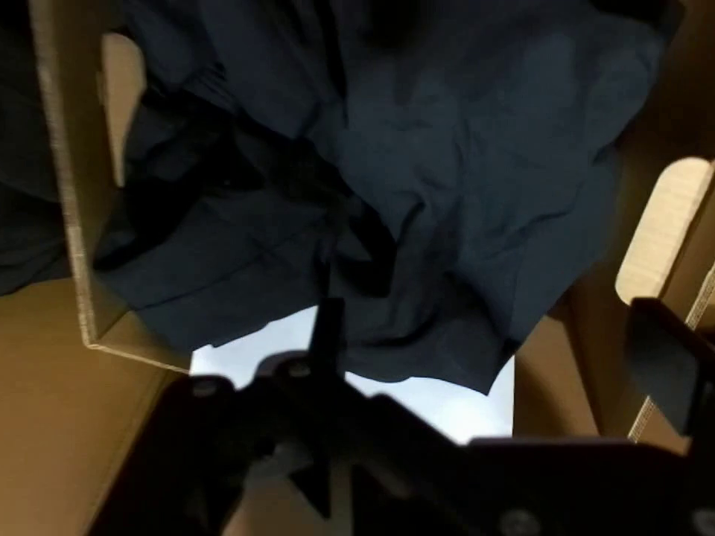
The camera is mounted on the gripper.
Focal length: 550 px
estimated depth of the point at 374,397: 10.1 cm
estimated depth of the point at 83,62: 34.3 cm
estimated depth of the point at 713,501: 6.9 cm
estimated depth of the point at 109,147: 39.7 cm
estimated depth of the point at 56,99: 33.4 cm
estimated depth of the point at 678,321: 13.8 cm
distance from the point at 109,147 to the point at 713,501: 41.2 cm
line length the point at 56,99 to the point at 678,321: 34.6 cm
